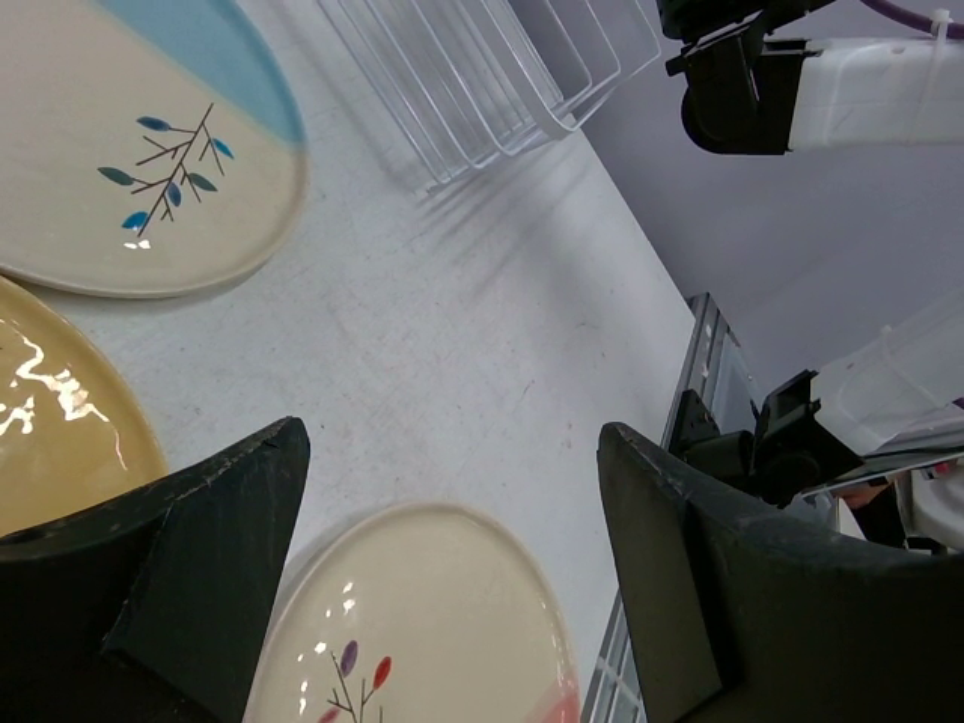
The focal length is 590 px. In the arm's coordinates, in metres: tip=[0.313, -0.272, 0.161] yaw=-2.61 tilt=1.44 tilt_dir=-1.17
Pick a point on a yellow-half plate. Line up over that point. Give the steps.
Yellow-half plate: at (79, 445)
Spot straight below the gripper: (210, 526)
Offset right in the picture: about -0.054 m
Offset up in the picture: about 0.019 m
Picture right, in the arm's axes = (cos(yaw), sin(yaw)) = (cos(-2.61), sin(-2.61)) = (-0.862, -0.507)
Picture up, in the arm's axes = (-sin(yaw), cos(yaw)) = (0.507, -0.862)
Move = offset right * picture right + offset up * picture up = -0.054 * (-0.862, -0.507) + 0.019 * (0.507, -0.862) = (0.056, 0.011) m
Target = tip + move = (0.313, -0.272) + (0.056, 0.011) = (0.369, -0.261) m
Distance to move = sqrt(0.056^2 + 0.011^2) = 0.057 m
Lined up before the move (within 0.02 m)? 0.057 >= 0.02, so no
